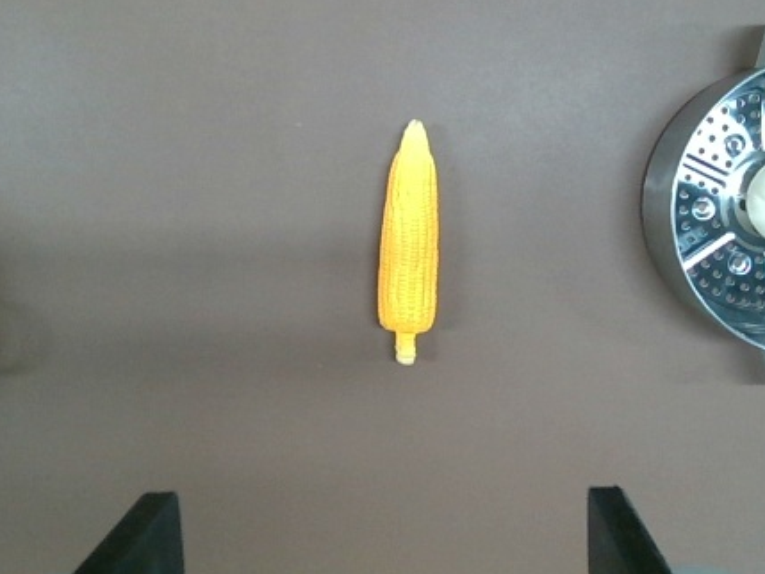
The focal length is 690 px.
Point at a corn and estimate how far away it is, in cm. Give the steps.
Pixel: (411, 229)
Opposite edges: (408, 127), (408, 364)
Size in pixels = 364 - 127 = 237 px
Actual size ≈ 20.3 cm
Depth = focal length * actual size / size in pixels = 690 * 20.3 / 237 = 59.1 cm
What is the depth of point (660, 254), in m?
0.572
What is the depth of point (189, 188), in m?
0.606
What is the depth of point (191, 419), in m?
0.635
